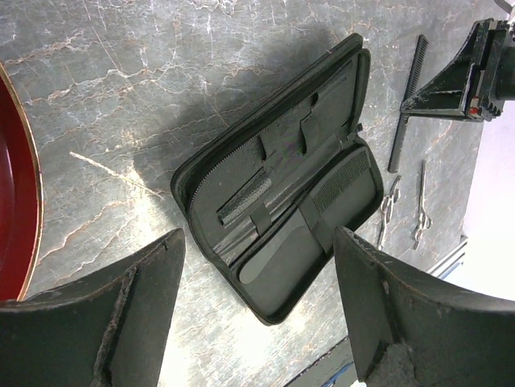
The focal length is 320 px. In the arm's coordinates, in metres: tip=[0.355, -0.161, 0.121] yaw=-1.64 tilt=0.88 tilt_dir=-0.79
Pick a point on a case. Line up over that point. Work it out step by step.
Case: pixel (263, 195)
Spot straight below the gripper: (187, 200)
Gap right in the picture ≈ 0.084 m
Gap up in the picture ≈ -0.016 m
Picture right, in the arm's axes = (cos(yaw), sin(yaw)) = (cos(-1.64), sin(-1.64)) = (-0.069, -0.998)
Picture up, in the arm's axes = (-sin(yaw), cos(yaw)) = (0.998, -0.069)
Move = gap right · picture right + gap up · picture up = 0.084 · (-0.069, -0.998) + (-0.016) · (0.998, -0.069) = (-0.022, -0.083) m
Goal = tip + move = (0.355, -0.161) + (-0.022, -0.083) = (0.333, -0.244) m
Distance to move = √((-0.022)² + (-0.083)²) = 0.086 m
Lined up to begin with (within 0.02 m)? 0.086 ≥ 0.02, so no
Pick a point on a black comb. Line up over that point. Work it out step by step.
Black comb: pixel (422, 43)
Spot straight below the gripper: (187, 200)
Gap right in the picture ≈ 0.364 m
Gap up in the picture ≈ 0.143 m
Picture right, in the arm's axes = (cos(yaw), sin(yaw)) = (cos(-1.64), sin(-1.64)) = (-0.069, -0.998)
Picture up, in the arm's axes = (-sin(yaw), cos(yaw)) = (0.998, -0.069)
Move = gap right · picture right + gap up · picture up = 0.364 · (-0.069, -0.998) + 0.143 · (0.998, -0.069) = (0.118, -0.373) m
Goal = tip + move = (0.355, -0.161) + (0.118, -0.373) = (0.473, -0.534) m
Distance to move = √(0.118² + (-0.373)²) = 0.391 m
Lined up to begin with (within 0.02 m)? 0.391 ≥ 0.02, so no
